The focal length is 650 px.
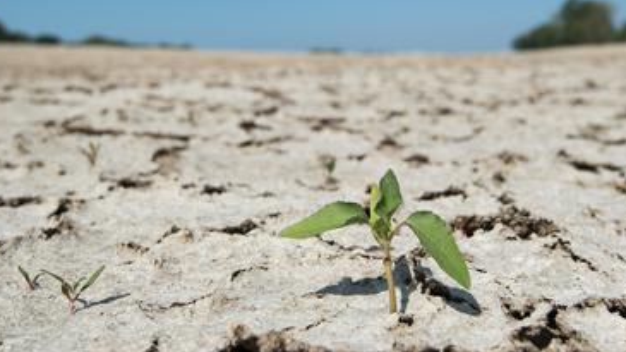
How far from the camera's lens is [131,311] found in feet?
3.61

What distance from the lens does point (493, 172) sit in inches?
77.7

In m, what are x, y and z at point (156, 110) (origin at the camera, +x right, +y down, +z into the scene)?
(-0.73, -0.31, 3.19)

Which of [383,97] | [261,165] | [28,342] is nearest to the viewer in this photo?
[28,342]

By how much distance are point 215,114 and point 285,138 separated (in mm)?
669

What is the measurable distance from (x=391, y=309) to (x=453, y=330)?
10 centimetres

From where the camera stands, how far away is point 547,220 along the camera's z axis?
4.81ft

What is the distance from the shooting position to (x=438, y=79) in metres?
5.30

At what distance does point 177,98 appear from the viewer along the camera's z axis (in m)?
3.65

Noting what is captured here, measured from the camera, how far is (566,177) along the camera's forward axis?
189 centimetres

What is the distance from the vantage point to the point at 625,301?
1.06 metres

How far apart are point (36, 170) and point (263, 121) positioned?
3.64ft

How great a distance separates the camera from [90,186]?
6.09 feet

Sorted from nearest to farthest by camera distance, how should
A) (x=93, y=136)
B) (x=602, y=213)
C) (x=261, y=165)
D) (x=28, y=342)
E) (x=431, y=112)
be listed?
(x=28, y=342), (x=602, y=213), (x=261, y=165), (x=93, y=136), (x=431, y=112)

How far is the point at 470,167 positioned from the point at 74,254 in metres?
1.20

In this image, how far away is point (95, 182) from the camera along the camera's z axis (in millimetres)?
1893

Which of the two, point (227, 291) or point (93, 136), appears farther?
point (93, 136)

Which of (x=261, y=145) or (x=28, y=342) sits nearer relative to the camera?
(x=28, y=342)

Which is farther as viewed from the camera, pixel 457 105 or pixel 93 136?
pixel 457 105

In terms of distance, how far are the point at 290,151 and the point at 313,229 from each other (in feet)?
4.68

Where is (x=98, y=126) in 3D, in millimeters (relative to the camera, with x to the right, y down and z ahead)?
(-852, -204, 2750)

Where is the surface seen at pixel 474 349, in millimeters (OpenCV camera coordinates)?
(230, 247, 927)

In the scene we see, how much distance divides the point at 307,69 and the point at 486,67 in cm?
204
